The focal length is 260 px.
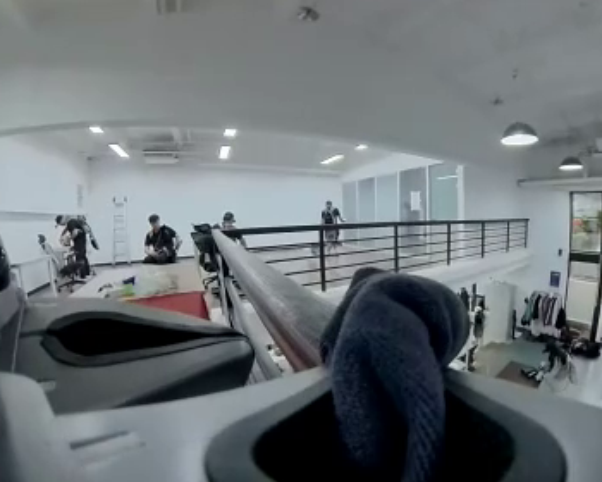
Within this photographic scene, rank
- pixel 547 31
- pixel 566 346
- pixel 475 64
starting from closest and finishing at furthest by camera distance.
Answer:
pixel 547 31
pixel 475 64
pixel 566 346

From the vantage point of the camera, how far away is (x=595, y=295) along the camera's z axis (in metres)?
3.786

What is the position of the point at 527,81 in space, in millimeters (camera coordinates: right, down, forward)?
(3355, -2658, 2684)

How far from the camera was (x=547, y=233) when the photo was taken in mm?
4937

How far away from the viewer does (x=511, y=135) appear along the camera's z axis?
2.404 m

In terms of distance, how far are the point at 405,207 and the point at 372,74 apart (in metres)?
3.855

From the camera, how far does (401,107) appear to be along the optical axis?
3423 mm

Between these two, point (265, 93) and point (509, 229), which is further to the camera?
point (509, 229)

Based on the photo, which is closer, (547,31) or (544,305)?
(547,31)

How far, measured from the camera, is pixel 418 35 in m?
2.599

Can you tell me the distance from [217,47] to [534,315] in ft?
28.899

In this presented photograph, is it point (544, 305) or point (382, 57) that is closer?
point (382, 57)

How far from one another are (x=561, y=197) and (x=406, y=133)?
206.43 inches

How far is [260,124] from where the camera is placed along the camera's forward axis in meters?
3.032

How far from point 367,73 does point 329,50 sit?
1.972 feet

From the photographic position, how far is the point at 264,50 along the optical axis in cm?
266.9

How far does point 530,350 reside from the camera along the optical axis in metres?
4.876

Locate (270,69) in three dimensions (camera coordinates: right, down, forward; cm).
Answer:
(-44.6, -192.8, 278.5)

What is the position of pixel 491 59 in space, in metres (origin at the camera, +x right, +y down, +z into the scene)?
(2.475, -2.685, 2.570)

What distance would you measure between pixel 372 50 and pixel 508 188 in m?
5.004

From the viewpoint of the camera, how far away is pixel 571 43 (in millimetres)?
1624

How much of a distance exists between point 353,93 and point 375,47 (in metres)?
0.717

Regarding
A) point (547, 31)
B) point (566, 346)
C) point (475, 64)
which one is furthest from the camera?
point (566, 346)
